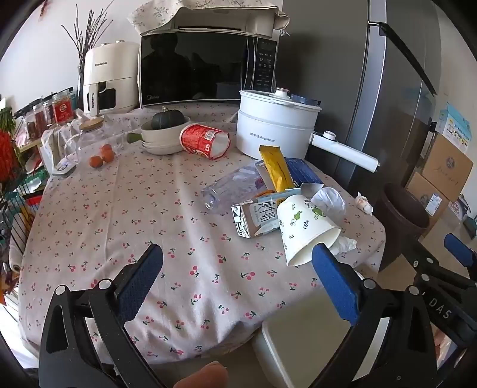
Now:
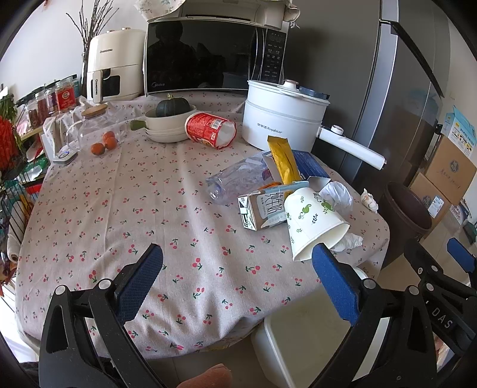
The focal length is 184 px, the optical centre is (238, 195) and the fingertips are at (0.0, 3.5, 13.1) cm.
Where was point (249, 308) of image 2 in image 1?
[245, 313]
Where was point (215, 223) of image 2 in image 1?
[211, 232]
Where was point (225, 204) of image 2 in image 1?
[220, 214]
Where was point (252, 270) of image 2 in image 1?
[247, 276]
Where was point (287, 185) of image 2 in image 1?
[279, 192]
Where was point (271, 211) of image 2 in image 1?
[264, 219]
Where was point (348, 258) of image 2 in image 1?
[343, 261]
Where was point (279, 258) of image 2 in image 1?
[273, 264]
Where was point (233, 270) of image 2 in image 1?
[229, 276]
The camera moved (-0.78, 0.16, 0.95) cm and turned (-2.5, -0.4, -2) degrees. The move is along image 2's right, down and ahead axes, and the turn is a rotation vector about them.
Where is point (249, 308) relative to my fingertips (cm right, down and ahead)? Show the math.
In image 1: (245, 313)
Lens distortion: too large to triangulate
Depth by eye ≈ 17.6 cm
Right of the camera ≈ 1.2 cm
Down from the camera ≈ 12.6 cm
From the fingertips = (right, down, depth) - fingertips = (1.2, 12.6, 17.6) - (0.0, 3.5, 13.1) = (1.2, 9.1, 4.5) cm
Between the fingers? no
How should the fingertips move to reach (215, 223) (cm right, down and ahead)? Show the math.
In image 1: (211, 232)
Lens distortion: small
Without the rotation = (211, 232) rotated by (2.5, 0.4, 2) degrees = (211, 223)
Parallax in x = 211 - 215 = -4 px, too small to triangulate
Depth by eye ≈ 26.6 cm
Right of the camera ≈ -3.3 cm
Down from the camera ≈ 4.2 cm
From the fingertips = (right, down, depth) - fingertips = (-3.3, 4.2, 26.6) - (0.0, 3.5, 13.1) = (-3.3, 0.7, 13.5) cm
Between the fingers? no
